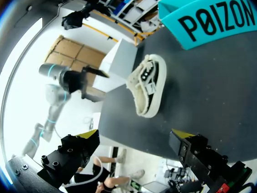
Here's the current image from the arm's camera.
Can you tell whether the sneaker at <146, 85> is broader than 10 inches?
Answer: No.
